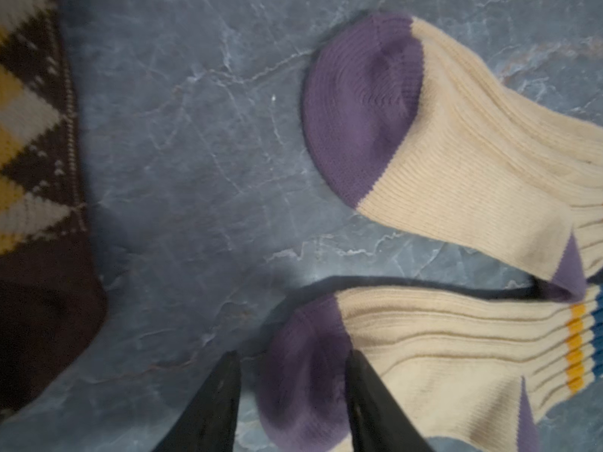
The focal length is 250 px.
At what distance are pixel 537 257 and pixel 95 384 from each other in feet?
0.685

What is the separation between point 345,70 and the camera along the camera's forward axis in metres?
0.101

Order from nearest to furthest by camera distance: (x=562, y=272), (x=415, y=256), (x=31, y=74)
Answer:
(x=31, y=74) → (x=415, y=256) → (x=562, y=272)

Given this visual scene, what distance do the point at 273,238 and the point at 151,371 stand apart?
0.066 metres

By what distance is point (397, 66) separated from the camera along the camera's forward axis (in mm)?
101

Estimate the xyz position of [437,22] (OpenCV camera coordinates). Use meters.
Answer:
(0.059, -0.083, 0.114)

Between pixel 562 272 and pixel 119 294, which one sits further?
pixel 562 272

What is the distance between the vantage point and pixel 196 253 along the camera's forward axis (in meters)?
0.093

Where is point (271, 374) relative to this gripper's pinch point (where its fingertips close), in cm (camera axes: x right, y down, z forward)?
(-0.7, 0.7, 0.6)

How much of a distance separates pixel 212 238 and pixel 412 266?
93 millimetres

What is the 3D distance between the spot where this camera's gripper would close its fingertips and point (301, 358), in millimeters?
8

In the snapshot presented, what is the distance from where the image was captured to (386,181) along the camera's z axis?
0.107 m

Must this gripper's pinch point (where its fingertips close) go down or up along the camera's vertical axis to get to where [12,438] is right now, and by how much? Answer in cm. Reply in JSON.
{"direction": "down", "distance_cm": 1.8}

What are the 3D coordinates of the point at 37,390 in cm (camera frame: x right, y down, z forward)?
(-8.1, 4.7, 7.4)

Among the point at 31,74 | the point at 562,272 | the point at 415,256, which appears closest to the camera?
the point at 31,74

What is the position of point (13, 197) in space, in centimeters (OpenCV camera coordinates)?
(-8.4, -0.8, 6.9)

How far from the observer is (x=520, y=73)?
132 mm

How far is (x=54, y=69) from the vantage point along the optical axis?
0.068 m

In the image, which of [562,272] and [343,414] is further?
[562,272]

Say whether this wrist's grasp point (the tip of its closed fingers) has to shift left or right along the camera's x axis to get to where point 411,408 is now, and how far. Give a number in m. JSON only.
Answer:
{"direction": "right", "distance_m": 0.058}

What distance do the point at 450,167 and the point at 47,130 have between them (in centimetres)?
14.6

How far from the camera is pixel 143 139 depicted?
0.083m

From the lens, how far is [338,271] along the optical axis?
0.113m

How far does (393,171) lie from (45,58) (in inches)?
4.67

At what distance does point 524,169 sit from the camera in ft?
0.423

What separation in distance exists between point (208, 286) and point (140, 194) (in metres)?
0.039
